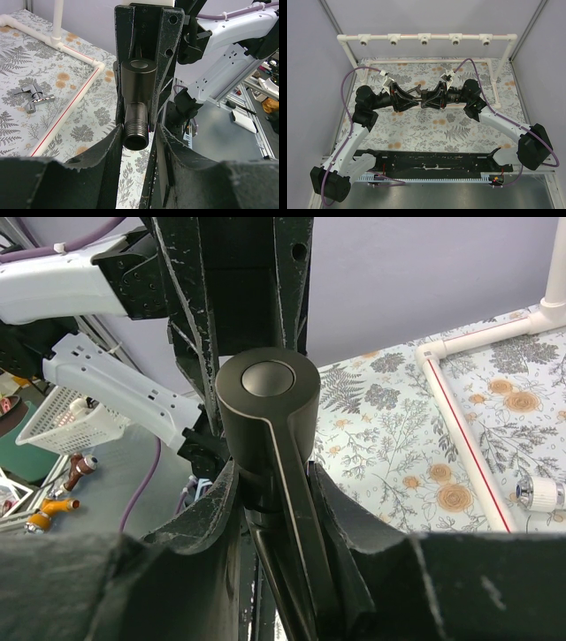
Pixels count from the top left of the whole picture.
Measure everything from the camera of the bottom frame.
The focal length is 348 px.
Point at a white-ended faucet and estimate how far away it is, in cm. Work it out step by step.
Location: (540, 493)
Edge pixels: (540, 478), (540, 512)
Size in pixels = 512 - 478 = 34 px
Physical size ~ 3.6 cm
Depth = focal length * physical size / size in pixels = 348 * 3.6 / 34 = 36.8 cm
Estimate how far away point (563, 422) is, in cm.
43.6
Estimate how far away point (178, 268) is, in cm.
15.5
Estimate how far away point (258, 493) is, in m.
0.111
